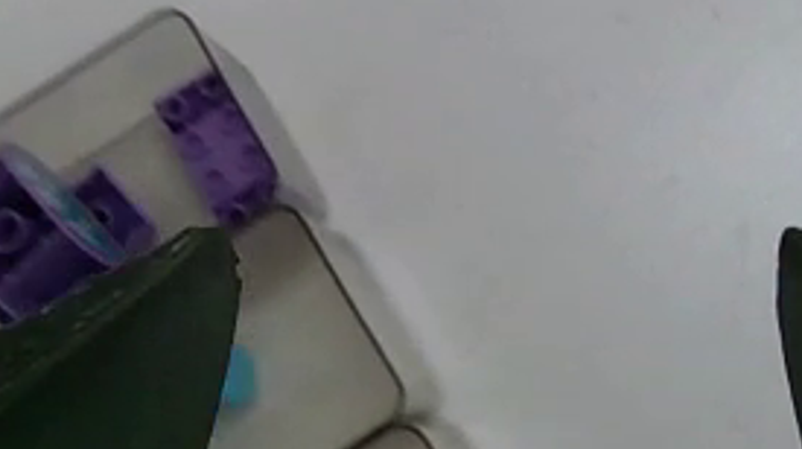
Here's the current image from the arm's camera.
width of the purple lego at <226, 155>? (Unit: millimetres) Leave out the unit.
26
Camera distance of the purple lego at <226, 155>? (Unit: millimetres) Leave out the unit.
405
